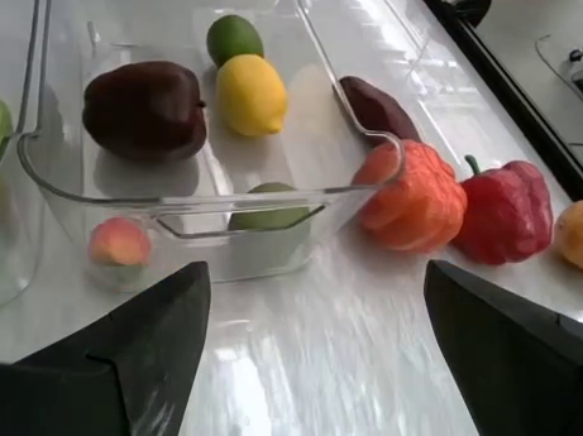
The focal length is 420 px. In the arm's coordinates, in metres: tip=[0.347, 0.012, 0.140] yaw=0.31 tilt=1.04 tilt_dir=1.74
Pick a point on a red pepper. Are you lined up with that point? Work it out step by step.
Red pepper: pixel (506, 233)
Going straight down, the gripper lands at: (234, 408)
Error right in the picture ≈ 0.182 m
Error up in the picture ≈ 0.115 m
Picture right, in the arm's axes = (cos(yaw), sin(yaw)) = (cos(0.31), sin(0.31)) = (0.952, 0.305)
Picture up, in the arm's axes = (-sin(yaw), cos(yaw)) = (-0.305, 0.952)
Move = error right * picture right + error up * picture up = 0.182 * (0.952, 0.305) + 0.115 * (-0.305, 0.952) = (0.138, 0.165) m
Goal = tip + move = (0.347, 0.012) + (0.138, 0.165) = (0.485, 0.177) m
Distance to move = sqrt(0.138^2 + 0.165^2) = 0.215 m
Lined up (within 0.02 m)? 0.215 >= 0.02, so no
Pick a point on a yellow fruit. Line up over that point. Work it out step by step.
Yellow fruit: pixel (251, 87)
Going straight down, the gripper lands at: (234, 408)
Error right in the picture ≈ -0.009 m (measured in the arm's xy plane; from this camera angle, the point appears right of the landing spot)
Error up in the picture ≈ 0.204 m
Picture right, in the arm's axes = (cos(yaw), sin(yaw)) = (cos(0.31), sin(0.31)) = (0.952, 0.305)
Picture up, in the arm's axes = (-sin(yaw), cos(yaw)) = (-0.305, 0.952)
Move = error right * picture right + error up * picture up = -0.009 * (0.952, 0.305) + 0.204 * (-0.305, 0.952) = (-0.071, 0.191) m
Goal = tip + move = (0.347, 0.012) + (-0.071, 0.191) = (0.276, 0.203) m
Distance to move = sqrt((-0.071)^2 + 0.191^2) = 0.204 m
Lined up to begin with (within 0.02 m)? 0.204 >= 0.02, so no
